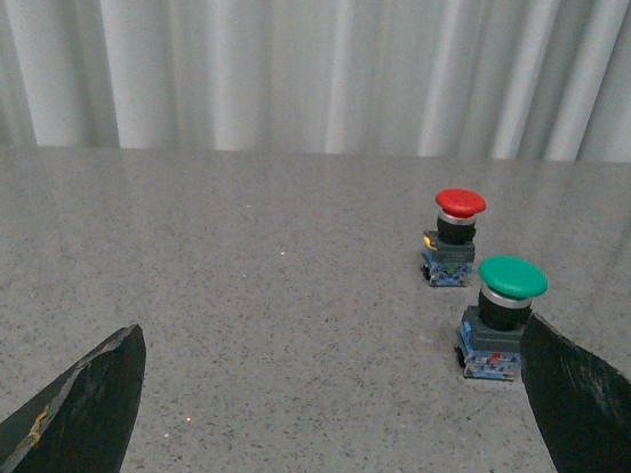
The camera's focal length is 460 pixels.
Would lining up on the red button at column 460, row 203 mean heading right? yep
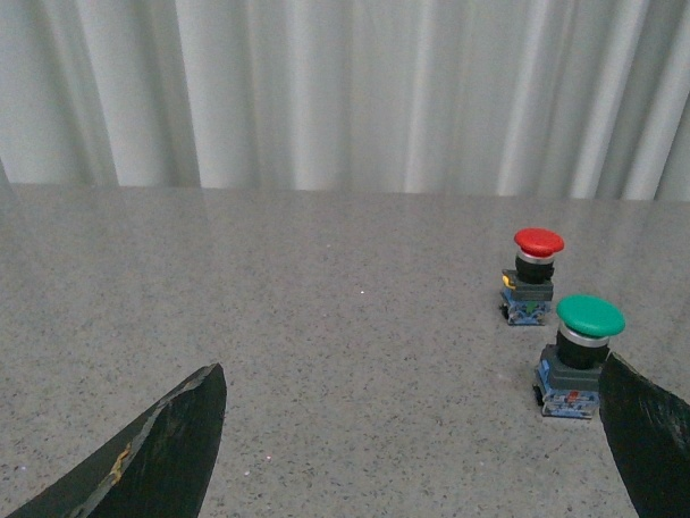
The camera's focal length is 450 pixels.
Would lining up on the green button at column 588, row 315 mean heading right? yep
